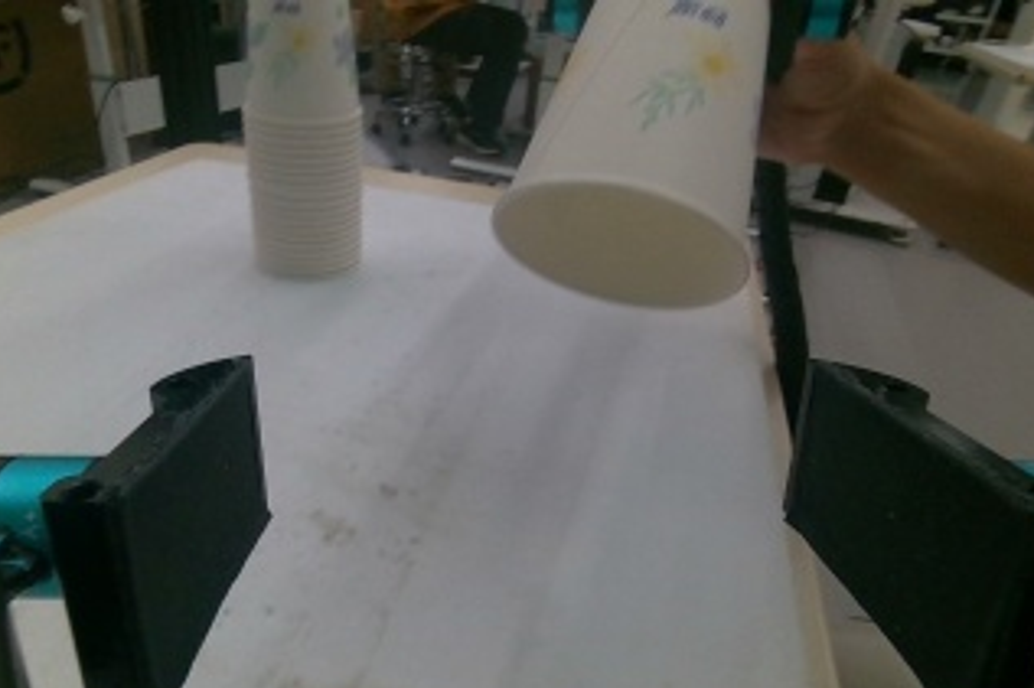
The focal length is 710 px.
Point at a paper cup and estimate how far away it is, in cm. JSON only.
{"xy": [624, 207], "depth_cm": 17.8}
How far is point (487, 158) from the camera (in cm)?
320.4
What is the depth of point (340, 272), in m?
0.467
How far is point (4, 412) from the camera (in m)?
0.320
